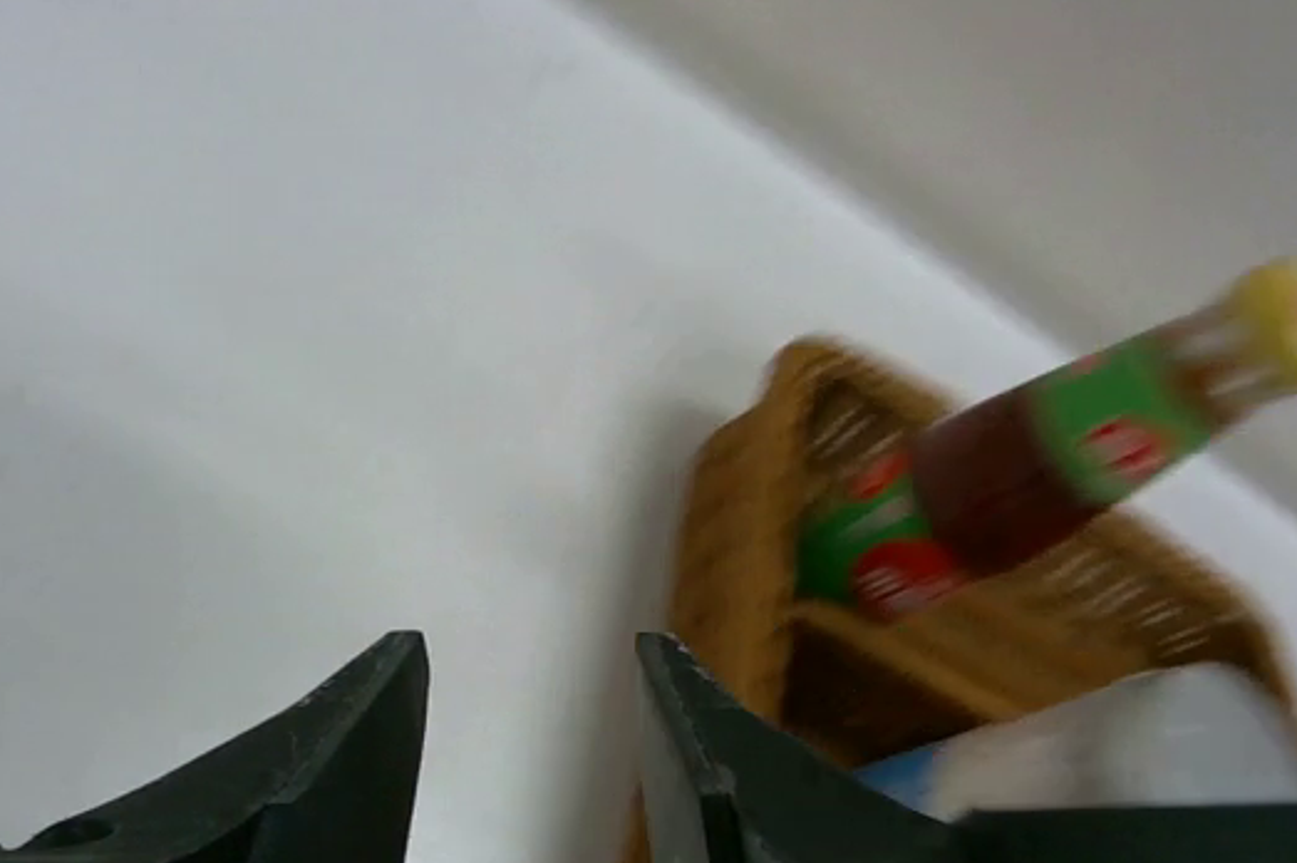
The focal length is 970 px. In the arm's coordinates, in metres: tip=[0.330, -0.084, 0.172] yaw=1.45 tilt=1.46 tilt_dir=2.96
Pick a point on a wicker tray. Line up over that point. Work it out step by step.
Wicker tray: at (1112, 606)
Where the gripper would land: (267, 859)
Gap right in the image ≈ 0.354 m
Gap up in the image ≈ 0.147 m
Image right, in the arm's axes = (cos(yaw), sin(yaw)) = (cos(1.45), sin(1.45)) = (0.121, 0.993)
Image up, in the arm's axes = (-sin(yaw), cos(yaw)) = (-0.993, 0.121)
Move = gap right · image right + gap up · image up = 0.354 · (0.121, 0.993) + 0.147 · (-0.993, 0.121) = (-0.103, 0.369) m
Target = tip + move = (0.330, -0.084) + (-0.103, 0.369) = (0.227, 0.285) m
Length of the move = √((-0.103)² + 0.369²) = 0.383 m
Already lined up (within 0.02 m)? 0.383 ≥ 0.02, so no
